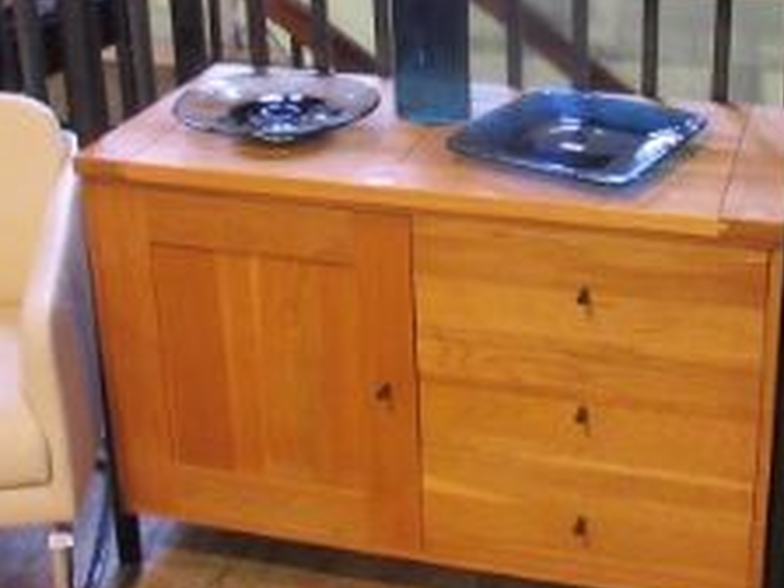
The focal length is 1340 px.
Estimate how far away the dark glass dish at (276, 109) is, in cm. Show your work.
Endpoints: (175, 99), (377, 109)
Physical size ≈ 31.5 cm
Size in pixels = √((377 - 175)² + (109 - 99)²) = 202 px
Distance from the camera = focal length · physical size / size in pixels = 1340 · 31.5 / 202 = 209.0 cm
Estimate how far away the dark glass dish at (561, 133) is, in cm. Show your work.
Endpoints: (468, 121), (685, 152)
Physical size ≈ 32.0 cm
Size in pixels = √((685 - 468)² + (152 - 121)²) = 219 px
Distance from the camera = focal length · physical size / size in pixels = 1340 · 32.0 / 219 = 195.8 cm
